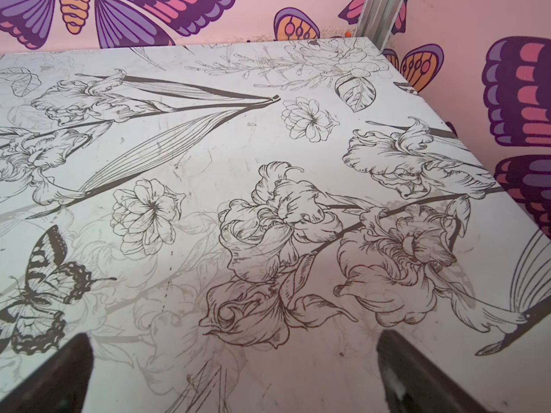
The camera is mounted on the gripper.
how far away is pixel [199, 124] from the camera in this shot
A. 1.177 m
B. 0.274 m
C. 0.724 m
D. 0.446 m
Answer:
B
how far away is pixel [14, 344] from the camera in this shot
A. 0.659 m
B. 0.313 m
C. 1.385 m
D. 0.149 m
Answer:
D
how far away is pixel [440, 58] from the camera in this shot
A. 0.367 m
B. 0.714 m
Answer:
A
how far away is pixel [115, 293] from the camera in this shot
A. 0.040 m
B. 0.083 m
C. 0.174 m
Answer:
C
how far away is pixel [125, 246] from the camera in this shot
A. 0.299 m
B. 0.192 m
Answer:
B
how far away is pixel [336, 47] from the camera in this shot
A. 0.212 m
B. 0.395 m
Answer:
B
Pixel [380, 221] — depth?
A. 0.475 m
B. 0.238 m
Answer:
B
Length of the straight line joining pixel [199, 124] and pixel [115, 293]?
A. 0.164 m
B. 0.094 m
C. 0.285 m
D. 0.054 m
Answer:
A
